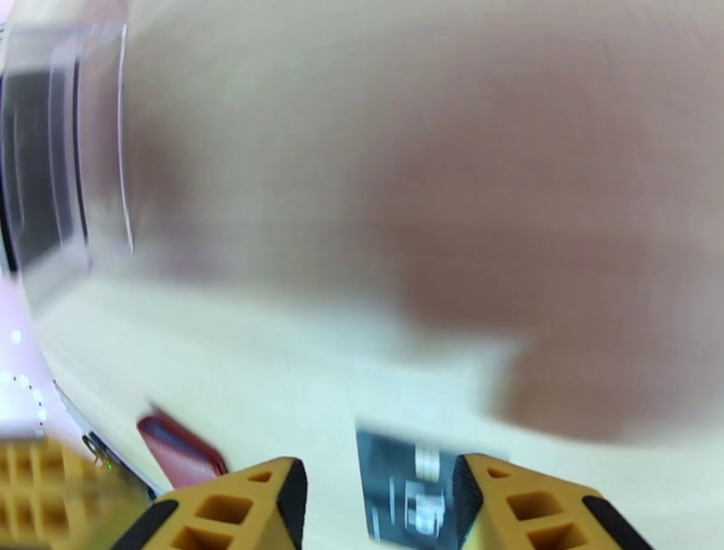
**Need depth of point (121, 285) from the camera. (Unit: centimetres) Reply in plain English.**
Along the camera's viewing axis, point (121, 285) is 16.8 cm out.

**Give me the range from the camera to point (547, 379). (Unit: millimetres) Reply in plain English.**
Relative to the camera, point (547, 379) sits at a depth of 88 mm.

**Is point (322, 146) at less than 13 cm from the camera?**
yes

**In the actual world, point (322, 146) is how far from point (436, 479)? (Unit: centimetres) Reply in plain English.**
Measured point to point, point (322, 146) and point (436, 479) are 11.2 cm apart.

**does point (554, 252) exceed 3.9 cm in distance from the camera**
yes

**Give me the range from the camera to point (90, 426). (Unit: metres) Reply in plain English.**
The range from the camera to point (90, 426) is 0.430 m.

